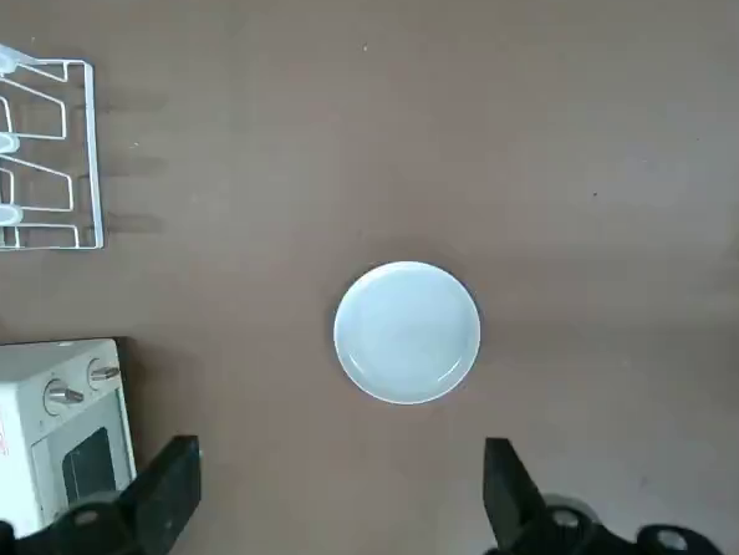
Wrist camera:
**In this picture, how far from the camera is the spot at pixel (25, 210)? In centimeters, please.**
61.7

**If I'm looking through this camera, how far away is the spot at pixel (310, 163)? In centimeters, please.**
60.4

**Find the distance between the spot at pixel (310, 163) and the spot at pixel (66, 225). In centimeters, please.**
32.5

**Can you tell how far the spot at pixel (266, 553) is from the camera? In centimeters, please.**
67.0

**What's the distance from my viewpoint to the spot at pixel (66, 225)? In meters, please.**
0.618

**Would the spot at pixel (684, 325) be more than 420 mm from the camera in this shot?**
yes

